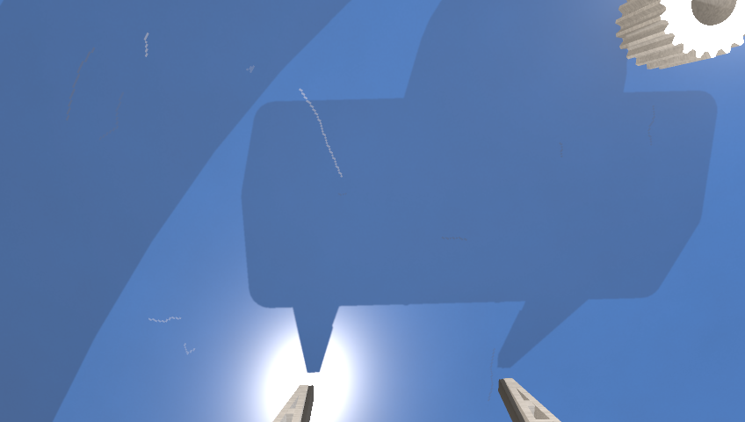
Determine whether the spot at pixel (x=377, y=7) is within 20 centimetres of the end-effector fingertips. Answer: yep
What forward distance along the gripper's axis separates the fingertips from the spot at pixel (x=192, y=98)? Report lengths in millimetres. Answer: Looks like 15 millimetres.
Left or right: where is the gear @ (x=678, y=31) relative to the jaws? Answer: Easy: right.
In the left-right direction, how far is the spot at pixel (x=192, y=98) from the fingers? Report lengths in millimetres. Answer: About 78 millimetres left, I think.
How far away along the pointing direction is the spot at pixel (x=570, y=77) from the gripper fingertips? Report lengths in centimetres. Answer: About 1.4 centimetres.
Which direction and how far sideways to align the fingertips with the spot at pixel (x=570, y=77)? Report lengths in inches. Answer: Roughly 2.3 inches right.
